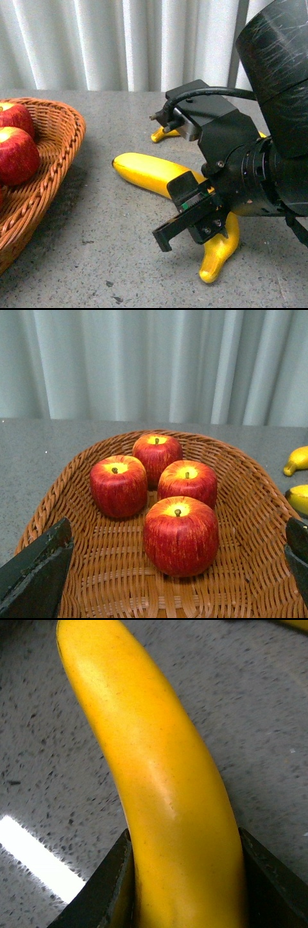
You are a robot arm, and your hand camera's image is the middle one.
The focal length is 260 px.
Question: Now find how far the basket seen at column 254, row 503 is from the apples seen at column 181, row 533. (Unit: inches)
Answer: 4.6

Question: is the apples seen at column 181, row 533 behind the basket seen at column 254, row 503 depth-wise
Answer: no

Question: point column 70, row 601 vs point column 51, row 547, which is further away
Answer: point column 70, row 601

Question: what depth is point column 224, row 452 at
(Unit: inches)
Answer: 14.2

